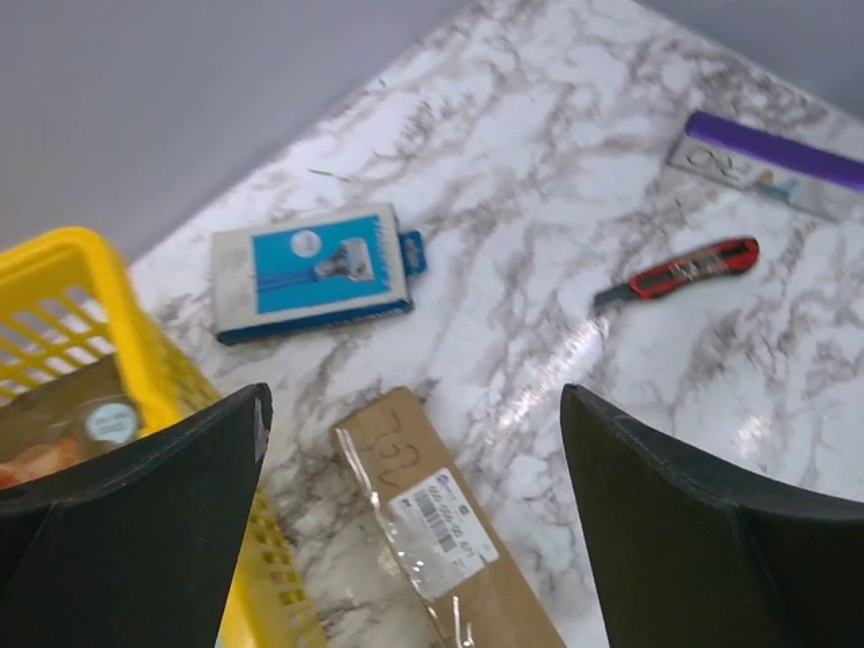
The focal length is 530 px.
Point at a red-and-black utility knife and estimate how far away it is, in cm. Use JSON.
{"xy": [731, 257], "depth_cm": 53.0}
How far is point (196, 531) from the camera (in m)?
0.10
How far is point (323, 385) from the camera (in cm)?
51.4
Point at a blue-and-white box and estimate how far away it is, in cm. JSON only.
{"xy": [334, 269], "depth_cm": 53.1}
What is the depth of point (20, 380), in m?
0.35
